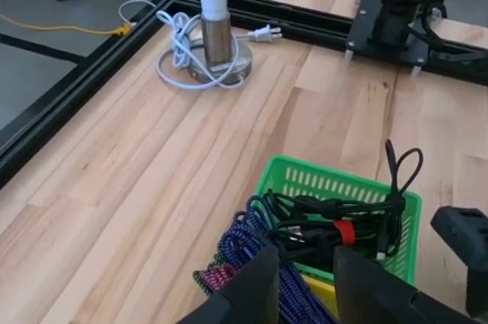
Prompt: How far does the hand need to go straight ahead to be even with the green plastic basket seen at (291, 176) (mm)? Number only.
Response: 263

Prompt: How far does the hand need to go straight ahead to be even with the red strap (mm)? Number only.
Response: 212

Prompt: State whether the red strap appears left or right of the gripper.
Response: right

